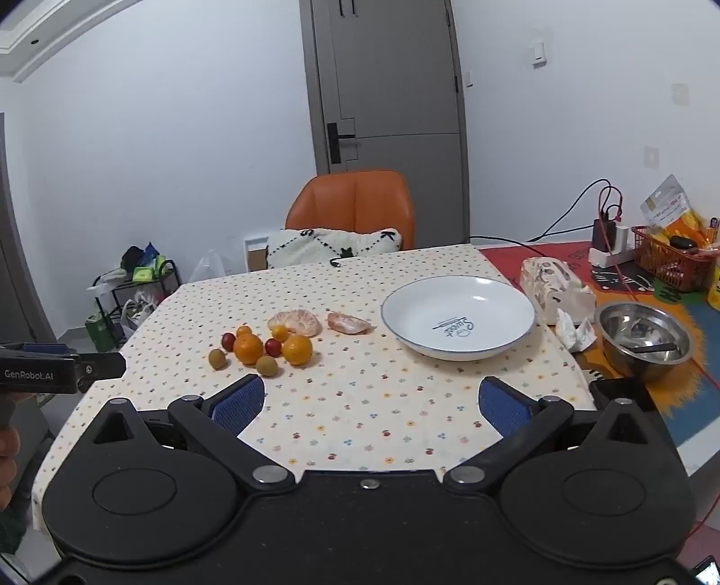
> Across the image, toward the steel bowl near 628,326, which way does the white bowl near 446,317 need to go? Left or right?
Right
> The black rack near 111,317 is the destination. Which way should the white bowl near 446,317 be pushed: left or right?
Left
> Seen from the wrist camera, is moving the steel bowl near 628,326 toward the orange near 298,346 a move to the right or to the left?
Left
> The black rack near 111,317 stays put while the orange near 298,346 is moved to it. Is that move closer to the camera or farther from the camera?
Farther
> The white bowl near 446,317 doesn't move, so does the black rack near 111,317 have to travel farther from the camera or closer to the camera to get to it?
Closer
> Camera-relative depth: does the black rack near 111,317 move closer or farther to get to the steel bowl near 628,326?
Closer
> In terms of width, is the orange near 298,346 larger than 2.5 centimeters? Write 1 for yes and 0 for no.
1
